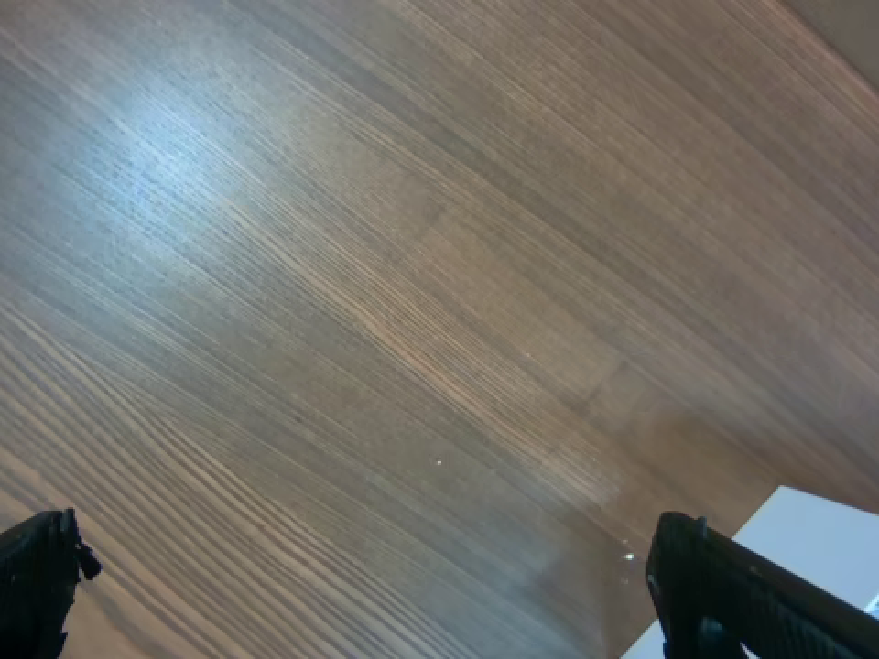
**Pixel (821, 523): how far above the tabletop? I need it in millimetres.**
51

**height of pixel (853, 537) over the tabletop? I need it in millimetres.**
73

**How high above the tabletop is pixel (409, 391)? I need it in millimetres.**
0

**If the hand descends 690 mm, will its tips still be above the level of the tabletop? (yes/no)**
No

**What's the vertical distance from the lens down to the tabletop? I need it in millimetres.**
391

